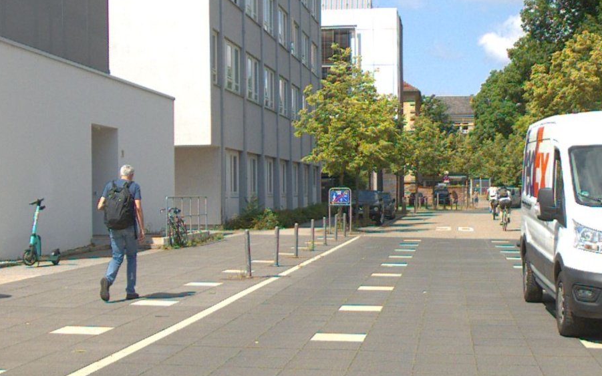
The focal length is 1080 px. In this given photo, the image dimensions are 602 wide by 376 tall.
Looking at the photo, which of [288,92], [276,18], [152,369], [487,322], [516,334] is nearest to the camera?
[152,369]

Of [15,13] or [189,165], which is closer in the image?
[15,13]

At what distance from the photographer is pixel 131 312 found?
1327 cm

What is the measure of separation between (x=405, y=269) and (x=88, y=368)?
1250cm

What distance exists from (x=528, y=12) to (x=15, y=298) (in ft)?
182

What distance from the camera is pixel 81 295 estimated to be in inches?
602

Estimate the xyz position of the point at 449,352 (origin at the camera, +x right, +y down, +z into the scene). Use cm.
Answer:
(142, 150, 1029)

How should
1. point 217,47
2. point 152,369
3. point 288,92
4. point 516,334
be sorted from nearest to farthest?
point 152,369 → point 516,334 → point 217,47 → point 288,92

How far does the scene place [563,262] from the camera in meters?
12.0

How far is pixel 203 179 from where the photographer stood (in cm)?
4255

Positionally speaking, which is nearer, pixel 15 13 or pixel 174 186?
pixel 15 13

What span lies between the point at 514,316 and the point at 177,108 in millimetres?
28888

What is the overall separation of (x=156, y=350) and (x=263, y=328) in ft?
6.37

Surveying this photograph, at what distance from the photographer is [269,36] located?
54.3m

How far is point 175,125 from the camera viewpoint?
40901 mm

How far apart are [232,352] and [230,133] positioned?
34.3m

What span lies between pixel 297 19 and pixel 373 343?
55.2 meters

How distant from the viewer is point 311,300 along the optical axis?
15053 mm

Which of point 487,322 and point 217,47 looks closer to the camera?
point 487,322

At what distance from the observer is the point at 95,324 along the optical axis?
1198cm

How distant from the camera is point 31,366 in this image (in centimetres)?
919

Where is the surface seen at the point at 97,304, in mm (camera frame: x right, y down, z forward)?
(-2652, 1458, 14184)

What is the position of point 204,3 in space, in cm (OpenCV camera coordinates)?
(-366, -664, 4078)
